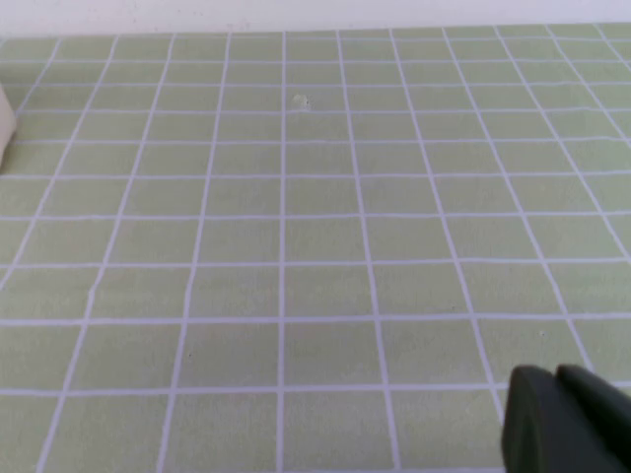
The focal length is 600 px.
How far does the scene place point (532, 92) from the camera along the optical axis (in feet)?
1.60

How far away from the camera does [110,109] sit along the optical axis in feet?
1.48

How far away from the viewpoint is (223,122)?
444 mm

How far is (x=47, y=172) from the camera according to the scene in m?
0.39

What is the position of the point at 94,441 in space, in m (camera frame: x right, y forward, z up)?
(-0.094, 0.260, -0.083)

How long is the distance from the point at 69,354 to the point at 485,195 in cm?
26.4

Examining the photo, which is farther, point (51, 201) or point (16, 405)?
point (51, 201)

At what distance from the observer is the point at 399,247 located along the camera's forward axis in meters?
0.35

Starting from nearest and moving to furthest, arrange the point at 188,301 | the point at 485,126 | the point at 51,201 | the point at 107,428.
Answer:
the point at 107,428, the point at 188,301, the point at 51,201, the point at 485,126

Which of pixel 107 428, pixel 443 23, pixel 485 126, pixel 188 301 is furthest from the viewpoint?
pixel 443 23

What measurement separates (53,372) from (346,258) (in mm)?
163

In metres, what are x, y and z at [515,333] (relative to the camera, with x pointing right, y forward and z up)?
(0.104, 0.310, -0.043)

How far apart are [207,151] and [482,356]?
23.2cm

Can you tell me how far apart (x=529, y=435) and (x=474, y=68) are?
467 mm

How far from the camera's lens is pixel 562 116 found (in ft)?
1.51

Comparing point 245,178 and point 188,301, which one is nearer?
point 188,301

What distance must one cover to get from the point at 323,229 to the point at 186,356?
0.385 feet

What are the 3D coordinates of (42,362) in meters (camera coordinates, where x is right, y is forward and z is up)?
(-0.129, 0.288, -0.054)

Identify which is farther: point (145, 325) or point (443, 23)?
point (443, 23)

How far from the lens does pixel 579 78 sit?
0.51m

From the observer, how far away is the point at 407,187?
395mm

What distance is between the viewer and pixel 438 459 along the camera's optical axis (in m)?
0.26

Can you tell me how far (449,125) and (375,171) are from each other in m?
0.08
